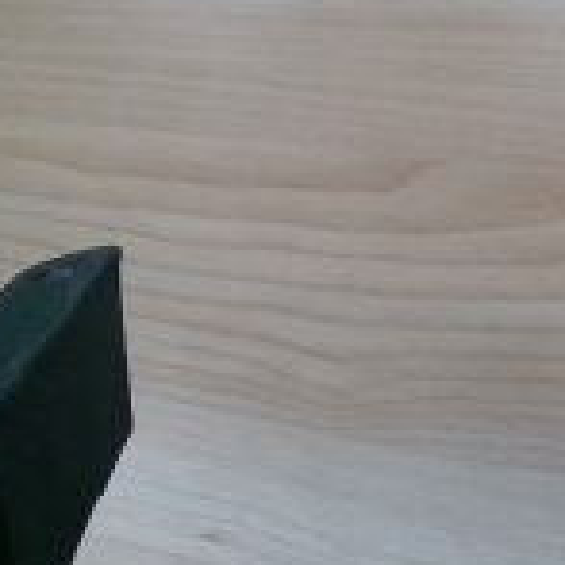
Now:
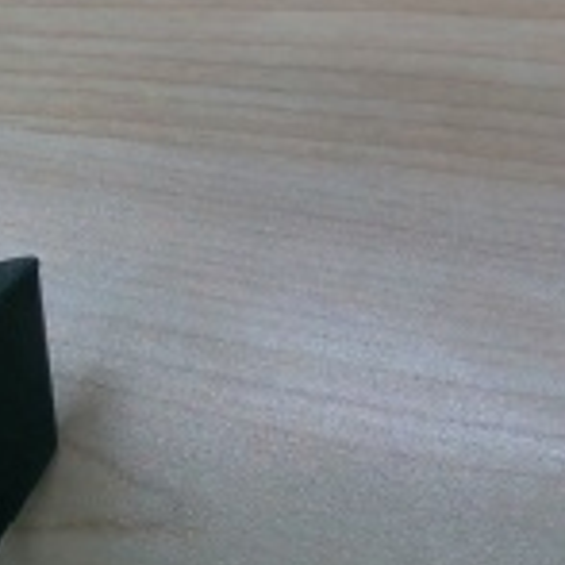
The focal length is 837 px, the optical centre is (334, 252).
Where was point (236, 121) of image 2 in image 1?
out of view
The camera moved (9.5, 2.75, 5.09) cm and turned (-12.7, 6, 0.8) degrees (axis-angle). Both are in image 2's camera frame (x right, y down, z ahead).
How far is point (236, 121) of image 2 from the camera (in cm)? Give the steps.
Match in image 1: out of view, so can't triangulate
Estimated depth ≈ 12.5 cm
